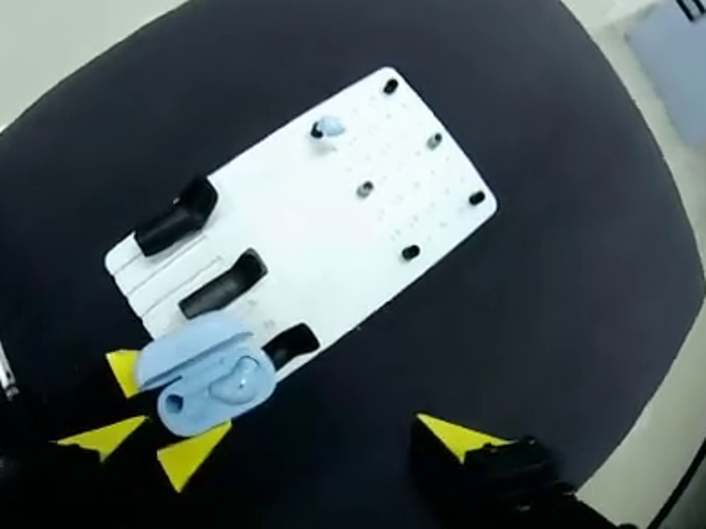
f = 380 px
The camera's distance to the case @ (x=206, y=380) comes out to 13.1 cm.
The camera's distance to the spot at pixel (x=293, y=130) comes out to 29.2 cm.
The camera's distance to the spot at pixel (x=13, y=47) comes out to 24.6 cm.
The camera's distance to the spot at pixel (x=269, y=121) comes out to 29.3 cm.
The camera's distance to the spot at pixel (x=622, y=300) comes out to 35.4 cm.
